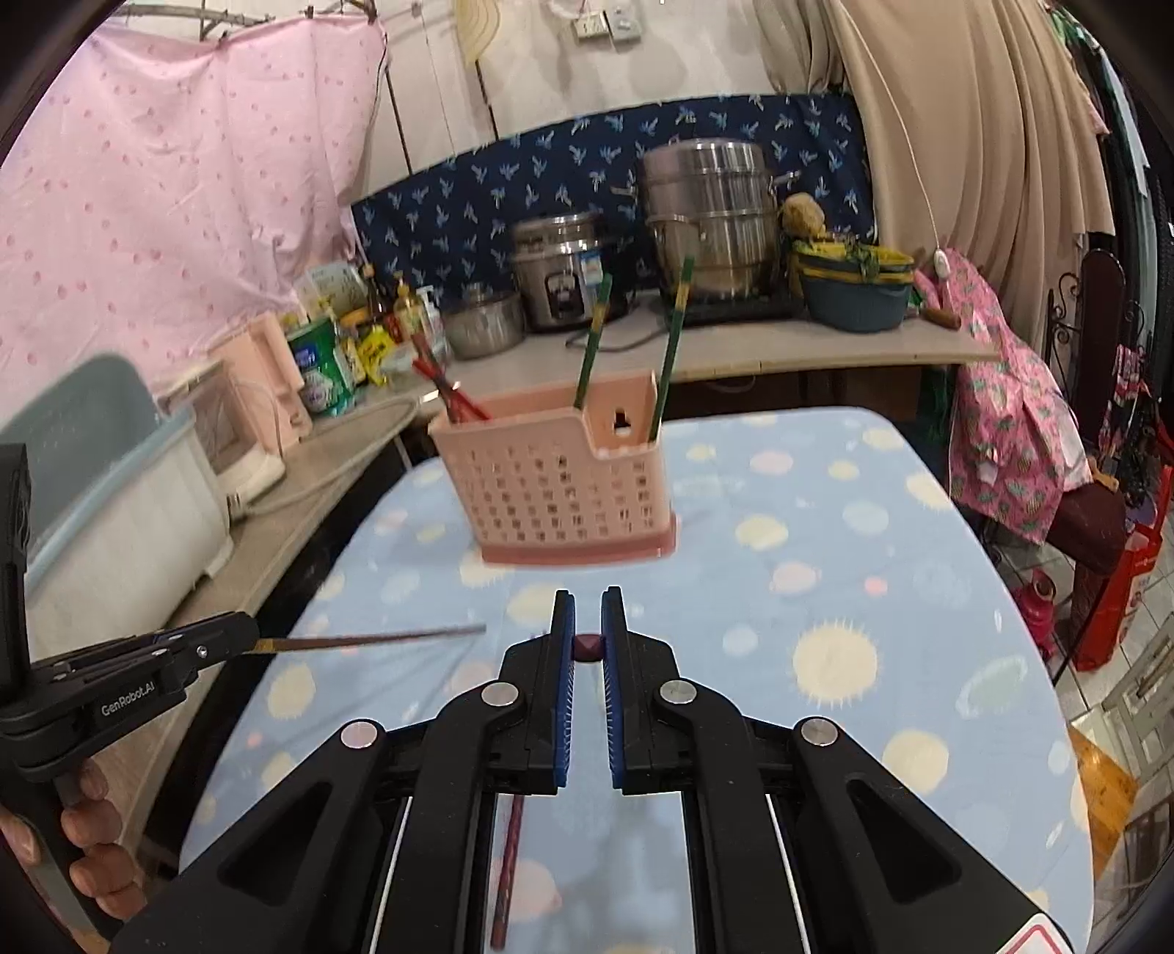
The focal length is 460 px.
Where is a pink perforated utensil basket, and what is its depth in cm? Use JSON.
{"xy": [556, 485], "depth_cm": 36.3}
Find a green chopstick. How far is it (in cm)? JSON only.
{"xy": [687, 269], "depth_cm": 28.8}
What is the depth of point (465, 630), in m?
0.364
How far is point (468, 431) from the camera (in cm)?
34.7
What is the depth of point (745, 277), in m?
0.767
